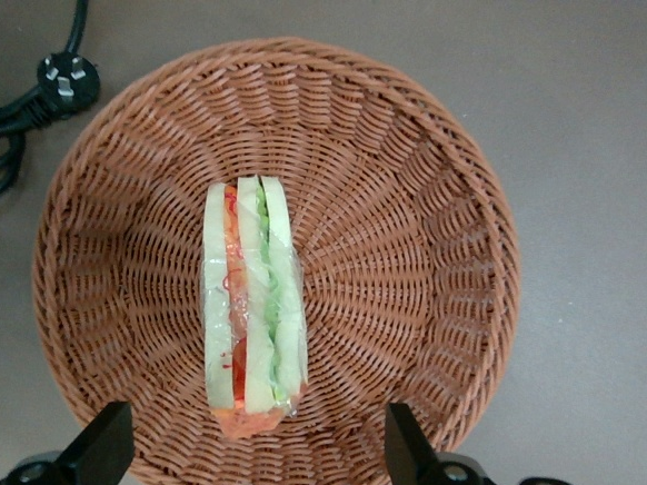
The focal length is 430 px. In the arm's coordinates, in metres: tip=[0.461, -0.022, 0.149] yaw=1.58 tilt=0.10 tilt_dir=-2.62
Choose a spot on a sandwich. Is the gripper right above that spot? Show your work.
Sandwich: at (252, 303)
Spot straight below the gripper: (269, 387)
Gap right in the picture ~ -0.011 m
Gap up in the picture ~ 0.033 m
Picture right, in the arm's axes = (cos(yaw), sin(yaw)) = (cos(1.58), sin(1.58)) = (-0.009, 1.000)
Picture up, in the arm's axes = (-sin(yaw), cos(yaw)) = (-1.000, -0.009)
Move = gap right * picture right + gap up * picture up = -0.011 * (-0.009, 1.000) + 0.033 * (-1.000, -0.009) = (-0.033, -0.011) m
Goal = tip + move = (0.461, -0.022) + (-0.033, -0.011) = (0.428, -0.033) m
Distance to move = sqrt((-0.033)**2 + (-0.011)**2) = 0.035 m
Lined up (within 0.02 m)? 0.035 >= 0.02, so no
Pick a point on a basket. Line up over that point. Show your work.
Basket: at (414, 189)
Spot straight below the gripper: (269, 387)
Gap right in the picture ~ 0.087 m
Gap up in the picture ~ 0.097 m
Picture right, in the arm's axes = (cos(yaw), sin(yaw)) = (cos(1.58), sin(1.58)) = (-0.009, 1.000)
Picture up, in the arm's axes = (-sin(yaw), cos(yaw)) = (-1.000, -0.009)
Move = gap right * picture right + gap up * picture up = 0.087 * (-0.009, 1.000) + 0.097 * (-1.000, -0.009) = (-0.098, 0.086) m
Goal = tip + move = (0.461, -0.022) + (-0.098, 0.086) = (0.363, 0.064) m
Distance to move = sqrt((-0.098)**2 + 0.086**2) = 0.130 m
Lined up before moving (within 0.02 m)? 0.130 >= 0.02, so no
